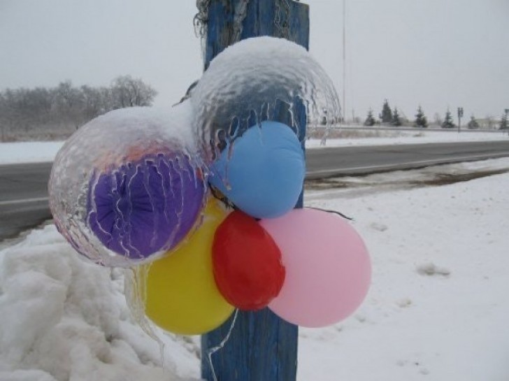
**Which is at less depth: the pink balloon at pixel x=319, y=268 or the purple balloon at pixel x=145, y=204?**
the purple balloon

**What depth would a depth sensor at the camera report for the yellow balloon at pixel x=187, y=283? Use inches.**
~41.4 inches

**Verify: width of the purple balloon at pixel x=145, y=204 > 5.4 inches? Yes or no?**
yes

